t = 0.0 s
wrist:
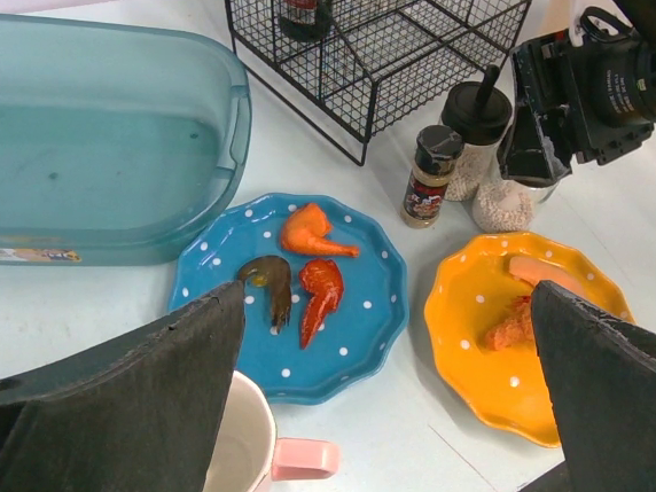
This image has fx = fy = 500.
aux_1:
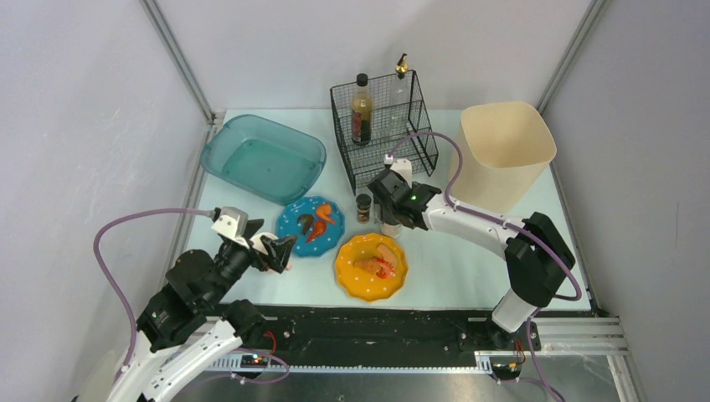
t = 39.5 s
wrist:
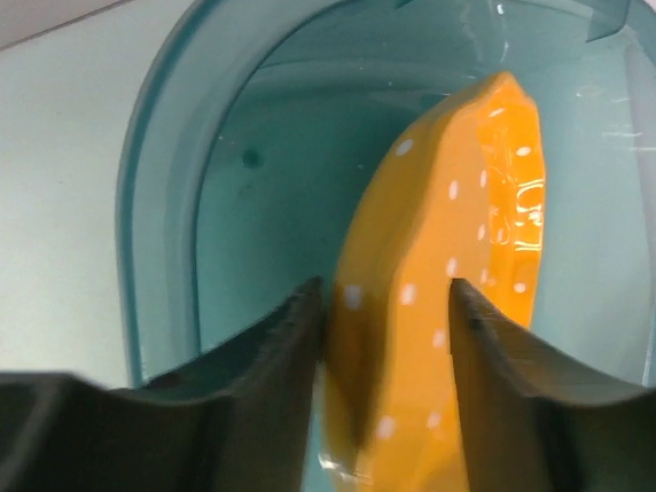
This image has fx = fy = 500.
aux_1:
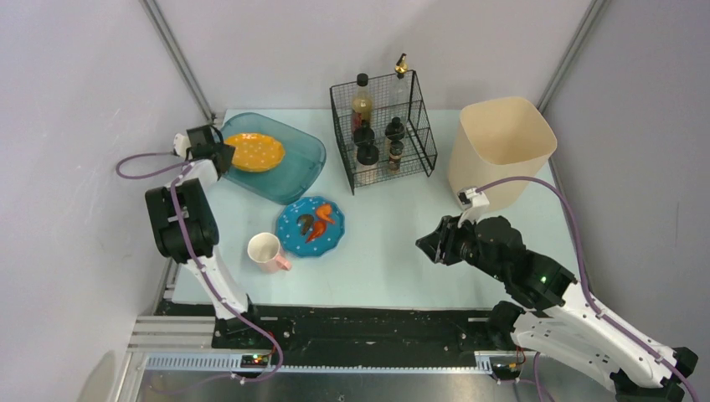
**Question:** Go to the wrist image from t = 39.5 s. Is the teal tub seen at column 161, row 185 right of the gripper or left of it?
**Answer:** left

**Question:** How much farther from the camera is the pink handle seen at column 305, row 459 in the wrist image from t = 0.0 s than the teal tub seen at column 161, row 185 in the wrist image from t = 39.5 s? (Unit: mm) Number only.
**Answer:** 102

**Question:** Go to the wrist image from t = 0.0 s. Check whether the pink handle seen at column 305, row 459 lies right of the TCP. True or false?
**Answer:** false

